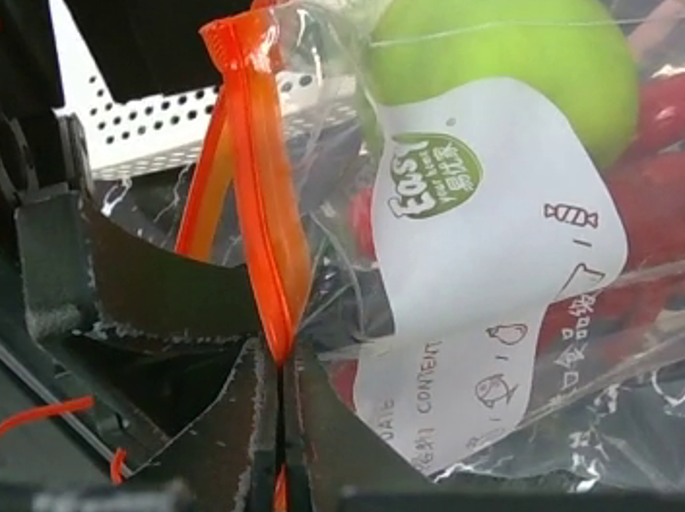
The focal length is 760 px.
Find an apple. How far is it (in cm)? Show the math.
Location: (499, 47)
Endpoints: (384, 12), (637, 88)
Span in the image = √((637 - 384)² + (88 - 12)²) = 264 px
True span ≈ 6.5 cm
Depth = focal length × true span / span in the image = 760 × 6.5 / 264 = 18.7 cm
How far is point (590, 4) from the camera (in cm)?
19.3
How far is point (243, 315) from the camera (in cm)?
15.5
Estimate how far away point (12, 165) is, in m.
0.170
